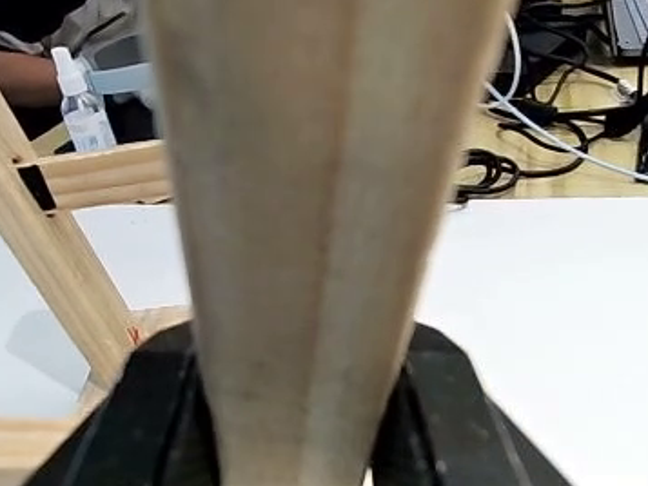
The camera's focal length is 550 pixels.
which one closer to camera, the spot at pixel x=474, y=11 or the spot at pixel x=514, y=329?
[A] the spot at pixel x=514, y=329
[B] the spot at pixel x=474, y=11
B
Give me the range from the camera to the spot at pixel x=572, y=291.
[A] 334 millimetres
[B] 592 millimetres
A
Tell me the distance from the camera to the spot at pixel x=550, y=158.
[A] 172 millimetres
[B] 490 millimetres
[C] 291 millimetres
B
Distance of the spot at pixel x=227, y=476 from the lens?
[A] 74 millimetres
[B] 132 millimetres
A
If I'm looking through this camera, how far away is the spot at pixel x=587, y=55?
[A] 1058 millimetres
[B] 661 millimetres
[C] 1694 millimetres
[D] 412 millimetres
B
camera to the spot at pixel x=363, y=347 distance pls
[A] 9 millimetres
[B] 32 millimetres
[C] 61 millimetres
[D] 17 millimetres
C
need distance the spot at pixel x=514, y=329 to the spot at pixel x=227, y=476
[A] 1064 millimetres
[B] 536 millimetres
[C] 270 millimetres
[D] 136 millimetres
C
